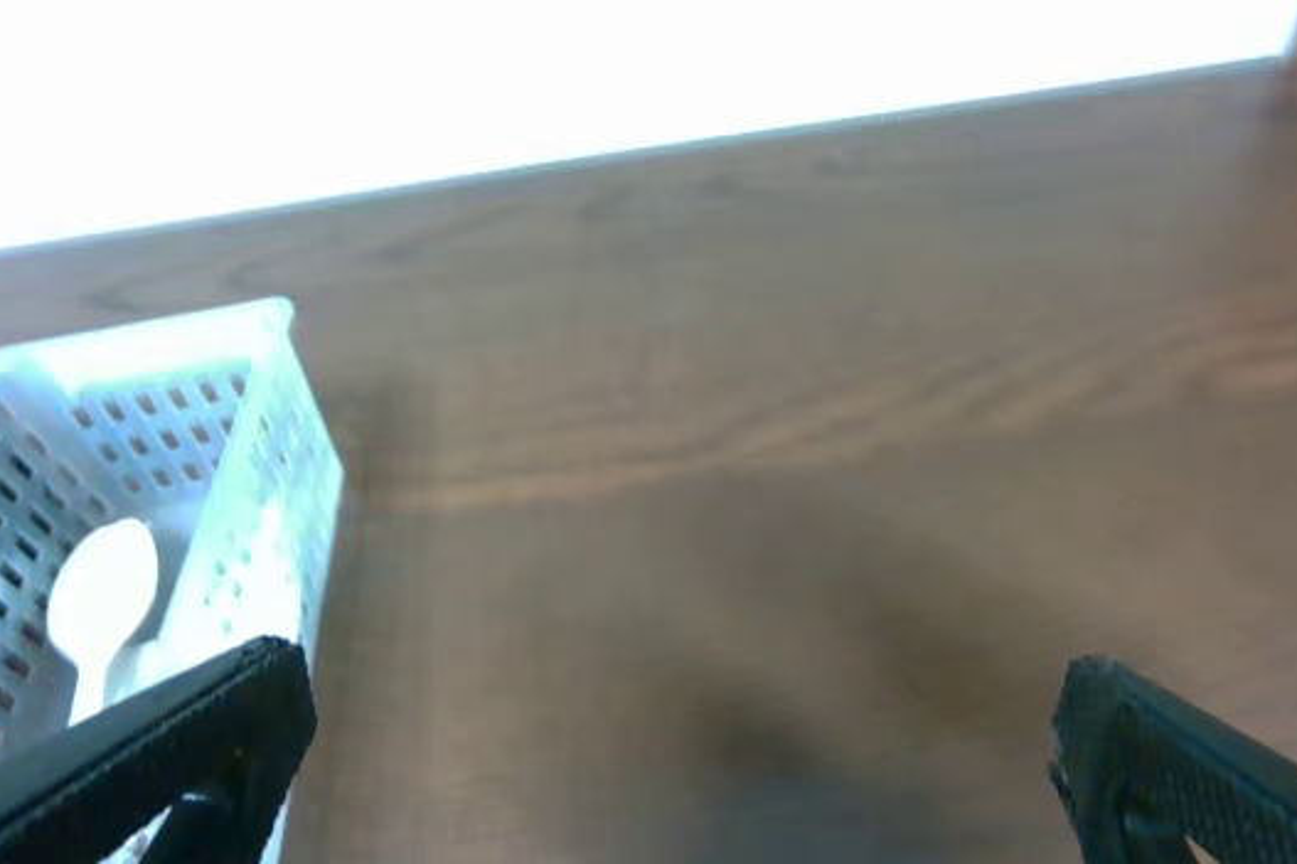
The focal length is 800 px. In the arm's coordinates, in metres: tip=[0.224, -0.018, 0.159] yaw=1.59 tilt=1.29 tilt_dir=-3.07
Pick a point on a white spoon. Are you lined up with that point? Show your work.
White spoon: at (107, 582)
Spot straight below the gripper: below the picture
Error right in the picture: about -0.250 m
Error up in the picture: about 0.143 m
Picture right, in the arm's axes = (cos(yaw), sin(yaw)) = (cos(1.59), sin(1.59)) = (-0.019, 1.000)
Picture up, in the arm's axes = (-sin(yaw), cos(yaw)) = (-1.000, -0.019)
Move = error right * picture right + error up * picture up = -0.250 * (-0.019, 1.000) + 0.143 * (-1.000, -0.019) = (-0.138, -0.253) m
Goal = tip + move = (0.224, -0.018) + (-0.138, -0.253) = (0.086, -0.271) m
Length of the move = sqrt((-0.138)^2 + (-0.253)^2) = 0.288 m
Lined up (within 0.02 m)? 0.288 >= 0.02, so no
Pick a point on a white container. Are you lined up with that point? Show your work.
White container: at (146, 419)
Spot straight below the gripper: below the picture
Error right in the picture: about -0.248 m
Error up in the picture: about 0.205 m
Picture right, in the arm's axes = (cos(yaw), sin(yaw)) = (cos(1.59), sin(1.59)) = (-0.019, 1.000)
Picture up, in the arm's axes = (-sin(yaw), cos(yaw)) = (-1.000, -0.019)
Move = error right * picture right + error up * picture up = -0.248 * (-0.019, 1.000) + 0.205 * (-1.000, -0.019) = (-0.200, -0.252) m
Goal = tip + move = (0.224, -0.018) + (-0.200, -0.252) = (0.024, -0.270) m
Length of the move = sqrt((-0.200)^2 + (-0.252)^2) = 0.322 m
Lined up (within 0.02 m)? 0.322 >= 0.02, so no
